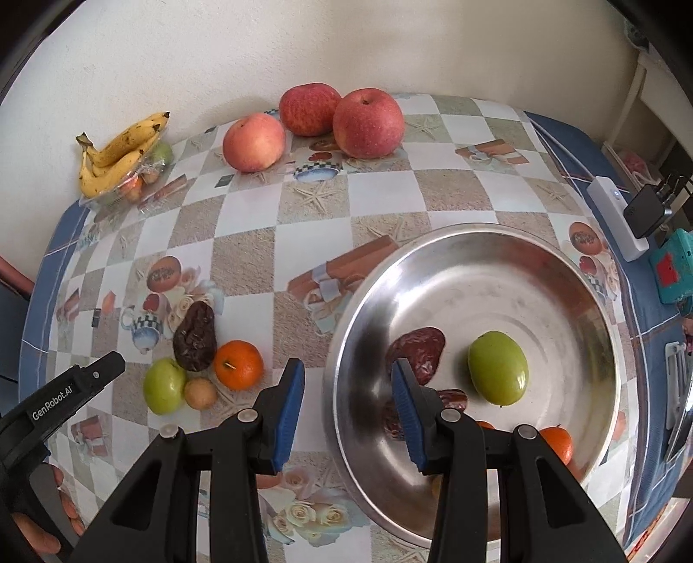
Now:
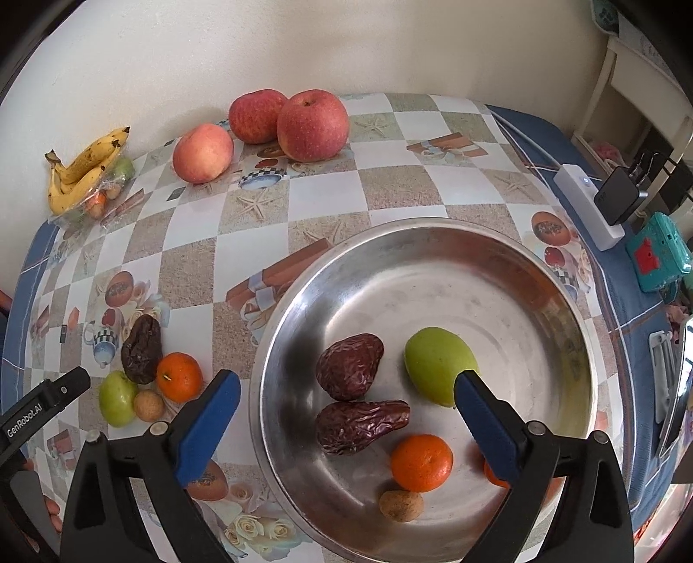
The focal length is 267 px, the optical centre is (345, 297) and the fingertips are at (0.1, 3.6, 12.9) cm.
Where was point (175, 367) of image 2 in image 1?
[238, 355]
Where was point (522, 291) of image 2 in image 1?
[561, 295]
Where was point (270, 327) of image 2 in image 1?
[345, 318]
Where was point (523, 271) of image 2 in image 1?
[564, 278]
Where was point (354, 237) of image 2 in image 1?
[422, 236]
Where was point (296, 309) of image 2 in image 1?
[369, 301]
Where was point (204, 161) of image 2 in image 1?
[259, 150]
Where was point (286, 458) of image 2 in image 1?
[354, 444]
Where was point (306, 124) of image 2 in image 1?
[365, 122]
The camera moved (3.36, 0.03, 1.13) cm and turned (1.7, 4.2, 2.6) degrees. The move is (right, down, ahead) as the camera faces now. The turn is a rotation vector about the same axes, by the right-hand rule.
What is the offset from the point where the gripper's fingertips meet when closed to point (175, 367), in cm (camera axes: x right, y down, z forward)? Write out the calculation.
Same point in image 1: (238, 355)
Lens distortion: too large to triangulate
Depth by eye ≈ 15.2 cm
Right of the camera ≈ -11.7 cm
Down from the camera ≈ 4.8 cm
From the fingertips = (right, down, depth) − fingertips = (-11.7, 4.8, 15.2) − (0.1, 3.6, 12.9) = (-11.8, 1.2, 2.3) cm
Would closing now pinch that exact spot? no
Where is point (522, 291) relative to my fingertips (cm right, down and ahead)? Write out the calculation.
Same point in image 1: (561, 295)
Lens distortion: too large to triangulate
Depth by eye ≈ 17.2 cm
Right of the camera ≈ 13.7 cm
Down from the camera ≈ -0.5 cm
From the fingertips = (right, down, depth) − fingertips = (13.7, -0.5, 17.2) − (0.1, 3.6, 12.9) = (13.6, -4.1, 4.3) cm
Would closing now pinch that exact spot? no
